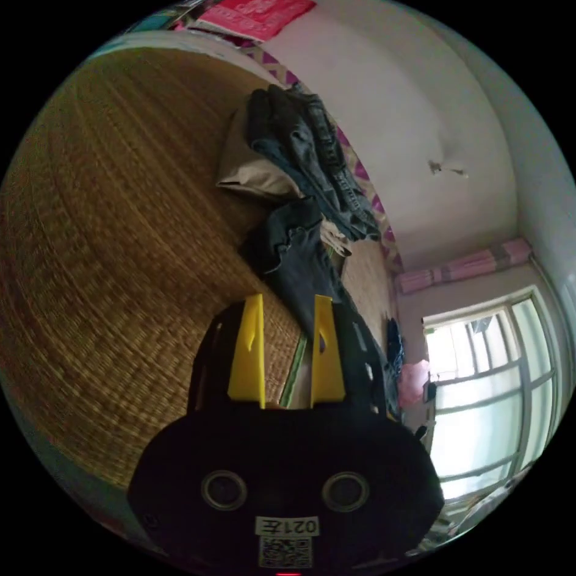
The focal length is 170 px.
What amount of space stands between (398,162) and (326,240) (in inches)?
70.96

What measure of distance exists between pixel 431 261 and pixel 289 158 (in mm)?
2569

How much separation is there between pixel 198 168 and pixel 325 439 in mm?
279

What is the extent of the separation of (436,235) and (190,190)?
2.52 metres

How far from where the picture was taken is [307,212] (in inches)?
10.68

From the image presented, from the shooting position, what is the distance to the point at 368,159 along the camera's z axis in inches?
55.11

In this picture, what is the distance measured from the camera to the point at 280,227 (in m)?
0.24

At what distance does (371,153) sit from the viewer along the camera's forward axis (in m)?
1.34

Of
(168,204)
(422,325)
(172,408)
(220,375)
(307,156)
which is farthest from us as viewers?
(422,325)

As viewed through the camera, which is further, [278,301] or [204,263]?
[278,301]

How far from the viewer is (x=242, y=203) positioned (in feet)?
0.75

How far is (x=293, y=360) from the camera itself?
0.758 feet

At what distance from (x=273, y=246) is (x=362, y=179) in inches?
76.47

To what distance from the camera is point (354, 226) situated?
1.283 feet

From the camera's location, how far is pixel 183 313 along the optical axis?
13.7 centimetres

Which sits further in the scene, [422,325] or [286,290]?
[422,325]

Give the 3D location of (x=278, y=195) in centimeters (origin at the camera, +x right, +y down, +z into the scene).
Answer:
(-1.5, -14.2, 24.6)

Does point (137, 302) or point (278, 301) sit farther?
point (278, 301)

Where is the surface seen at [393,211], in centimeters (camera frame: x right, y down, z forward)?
(123.0, -91.1, 170.6)

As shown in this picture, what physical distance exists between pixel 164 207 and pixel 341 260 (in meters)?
0.48

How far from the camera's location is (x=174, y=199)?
15.0cm

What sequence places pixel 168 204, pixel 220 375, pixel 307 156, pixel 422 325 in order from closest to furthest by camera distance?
pixel 220 375
pixel 168 204
pixel 307 156
pixel 422 325

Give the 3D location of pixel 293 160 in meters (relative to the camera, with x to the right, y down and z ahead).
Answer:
(0.008, -0.205, 0.237)
